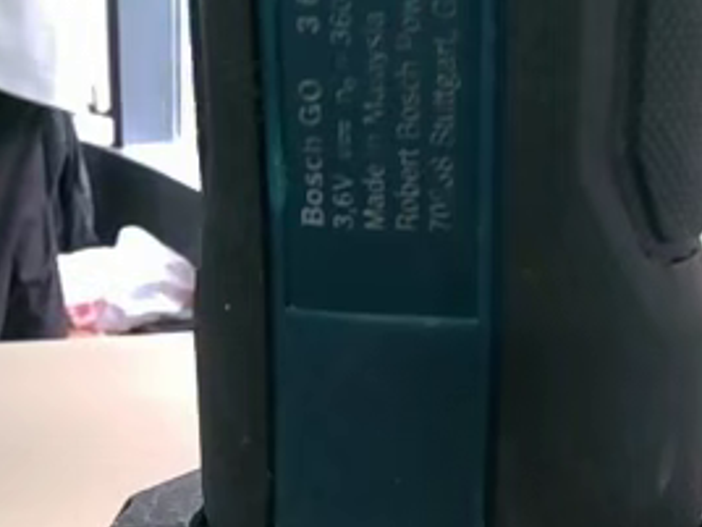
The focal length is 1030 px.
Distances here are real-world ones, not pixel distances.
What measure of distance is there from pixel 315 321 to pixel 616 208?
0.064 ft

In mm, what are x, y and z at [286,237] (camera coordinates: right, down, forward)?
(-4, -2, 64)

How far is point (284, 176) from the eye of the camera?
64 millimetres

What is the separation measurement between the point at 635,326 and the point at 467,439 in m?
0.013

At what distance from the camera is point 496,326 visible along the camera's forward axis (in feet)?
0.204

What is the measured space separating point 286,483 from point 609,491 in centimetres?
2.1

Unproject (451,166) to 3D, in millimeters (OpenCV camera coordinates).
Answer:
(6, -6, 62)

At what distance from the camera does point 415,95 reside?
0.061 m

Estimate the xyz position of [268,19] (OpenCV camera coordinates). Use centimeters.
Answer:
(-0.5, -1.4, 6.3)

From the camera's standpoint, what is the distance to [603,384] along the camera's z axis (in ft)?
0.209

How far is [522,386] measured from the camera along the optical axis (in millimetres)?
63

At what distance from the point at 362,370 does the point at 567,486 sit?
1.5 cm

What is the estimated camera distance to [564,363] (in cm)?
6.3

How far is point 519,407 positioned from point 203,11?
0.102 feet

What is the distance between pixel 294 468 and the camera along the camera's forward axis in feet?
0.220

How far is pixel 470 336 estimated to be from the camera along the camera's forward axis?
0.205 feet

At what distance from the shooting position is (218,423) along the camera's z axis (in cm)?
7.1
